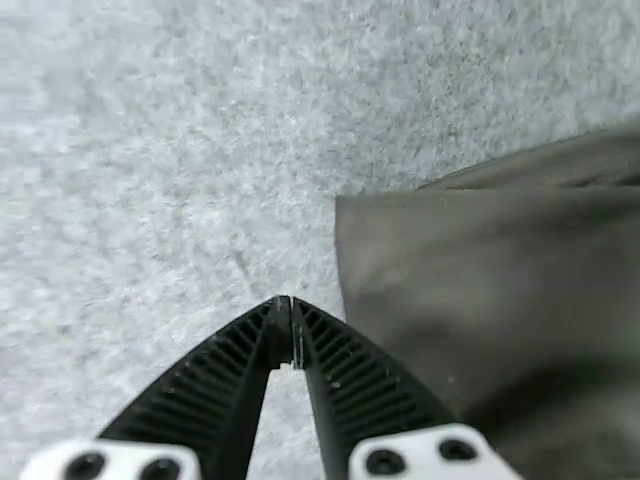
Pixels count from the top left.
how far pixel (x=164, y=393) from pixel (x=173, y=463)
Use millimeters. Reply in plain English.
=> Looks like 23 mm.
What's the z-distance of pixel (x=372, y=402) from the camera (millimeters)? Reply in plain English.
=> It's 89 mm away.
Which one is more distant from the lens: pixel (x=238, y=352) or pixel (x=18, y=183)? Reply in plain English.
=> I'd go with pixel (x=18, y=183).
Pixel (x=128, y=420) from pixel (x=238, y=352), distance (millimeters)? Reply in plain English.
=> Around 28 mm, point to point.
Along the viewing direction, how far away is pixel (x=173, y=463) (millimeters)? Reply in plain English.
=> The camera is 72 mm from pixel (x=173, y=463).
